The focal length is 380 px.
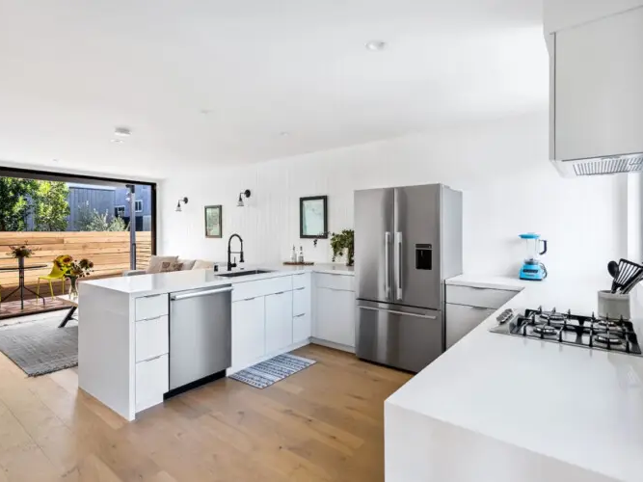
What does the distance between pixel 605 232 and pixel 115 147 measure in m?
5.24

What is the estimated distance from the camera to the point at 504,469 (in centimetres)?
81

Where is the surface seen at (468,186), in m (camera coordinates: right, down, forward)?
(1.48, -0.55, 3.87)

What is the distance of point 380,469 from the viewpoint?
2.14 meters

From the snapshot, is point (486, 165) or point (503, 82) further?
point (486, 165)

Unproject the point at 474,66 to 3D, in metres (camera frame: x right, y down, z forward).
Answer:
(1.00, -1.15, 2.52)

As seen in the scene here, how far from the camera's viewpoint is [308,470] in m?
2.13

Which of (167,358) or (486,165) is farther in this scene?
(486,165)

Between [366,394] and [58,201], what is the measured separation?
7.26m

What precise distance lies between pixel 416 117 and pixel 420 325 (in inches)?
76.4

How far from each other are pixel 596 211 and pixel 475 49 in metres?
1.87

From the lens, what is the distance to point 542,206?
11.3 ft

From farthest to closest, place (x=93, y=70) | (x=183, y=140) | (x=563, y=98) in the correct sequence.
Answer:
1. (x=183, y=140)
2. (x=93, y=70)
3. (x=563, y=98)

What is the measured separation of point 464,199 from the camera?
12.8 feet

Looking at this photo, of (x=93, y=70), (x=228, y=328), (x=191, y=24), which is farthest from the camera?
(x=228, y=328)

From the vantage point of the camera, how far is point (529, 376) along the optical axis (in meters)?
1.15

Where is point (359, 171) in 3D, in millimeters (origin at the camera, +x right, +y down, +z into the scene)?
(458, -865, 4679)

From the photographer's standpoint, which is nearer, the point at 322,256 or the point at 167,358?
the point at 167,358

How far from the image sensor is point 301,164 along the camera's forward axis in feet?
17.2

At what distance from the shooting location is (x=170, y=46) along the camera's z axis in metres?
2.17

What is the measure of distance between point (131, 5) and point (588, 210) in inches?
141

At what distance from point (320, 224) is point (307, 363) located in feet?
6.25

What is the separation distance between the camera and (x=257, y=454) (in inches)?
89.4
